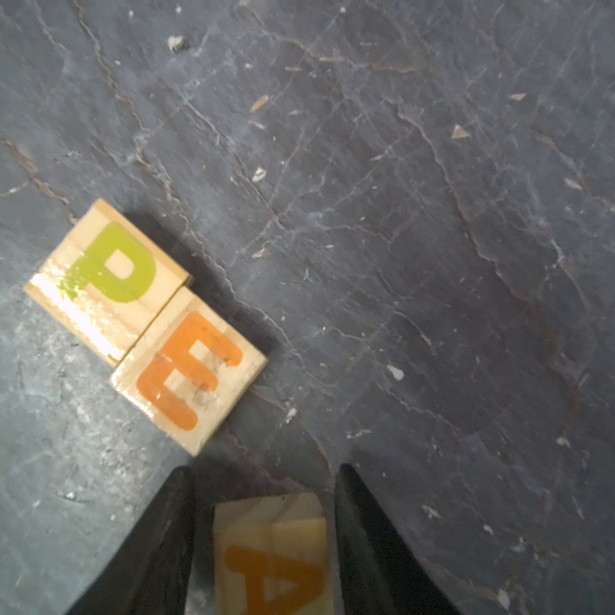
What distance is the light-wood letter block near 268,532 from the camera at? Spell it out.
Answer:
nine centimetres
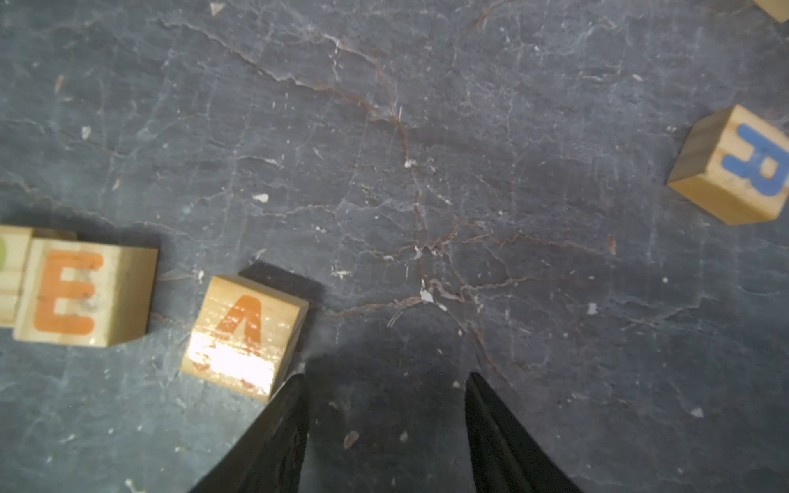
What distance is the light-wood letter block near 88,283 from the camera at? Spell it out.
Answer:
nine centimetres
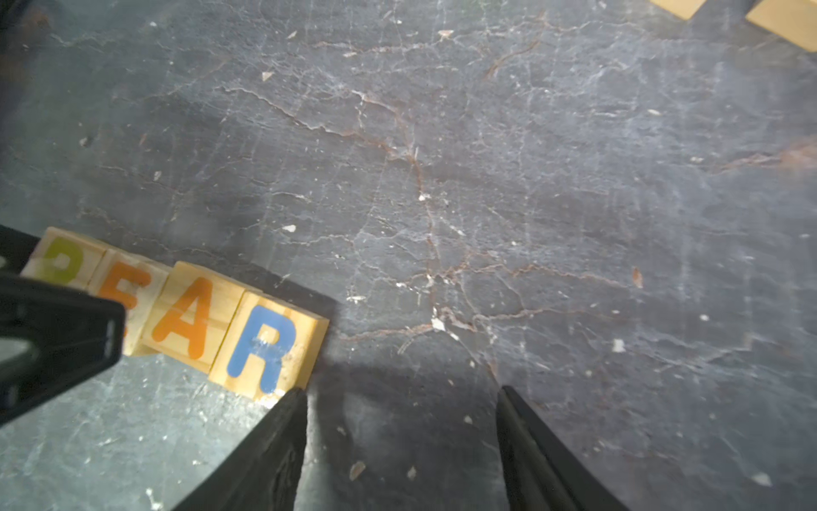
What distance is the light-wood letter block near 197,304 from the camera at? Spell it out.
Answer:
ten centimetres
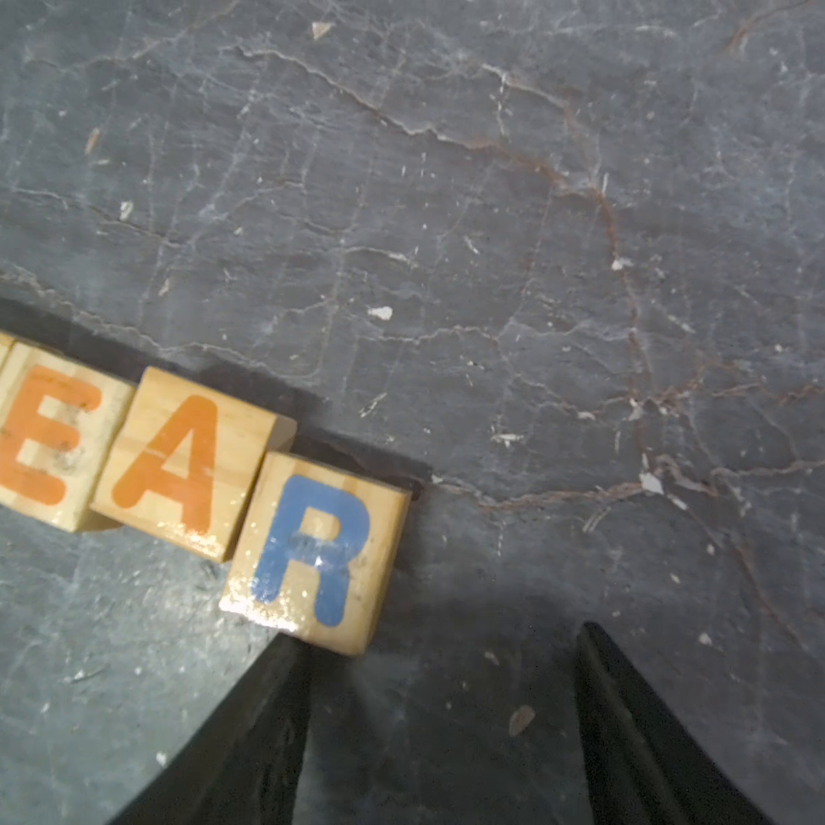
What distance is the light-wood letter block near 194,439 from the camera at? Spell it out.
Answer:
nine centimetres
